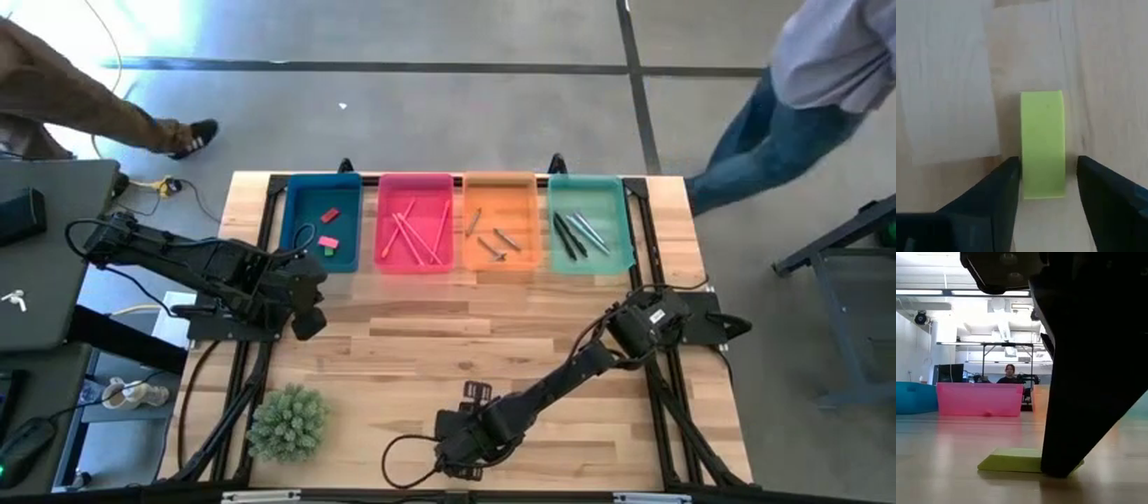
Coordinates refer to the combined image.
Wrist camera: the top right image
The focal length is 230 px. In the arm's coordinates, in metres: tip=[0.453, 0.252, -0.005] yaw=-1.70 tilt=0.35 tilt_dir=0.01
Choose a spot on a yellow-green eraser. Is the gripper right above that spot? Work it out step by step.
Yellow-green eraser: pixel (1043, 140)
Spot straight below the gripper: (1050, 164)
Offset right in the image ≈ -0.004 m
Offset up in the image ≈ 0.013 m
Image right, in the arm's axes = (cos(yaw), sin(yaw)) = (cos(-1.70), sin(-1.70)) = (-0.129, -0.992)
Image up, in the arm's axes = (-sin(yaw), cos(yaw)) = (0.992, -0.129)
Move = offset right * image right + offset up * image up = -0.004 * (-0.129, -0.992) + 0.013 * (0.992, -0.129) = (0.013, 0.002) m
New position = tip + move = (0.453, 0.252) + (0.013, 0.002) = (0.466, 0.254) m
Distance to move = sqrt(0.013^2 + 0.002^2) = 0.013 m
Lined up (within 0.02 m)? 0.013 < 0.02, so yes
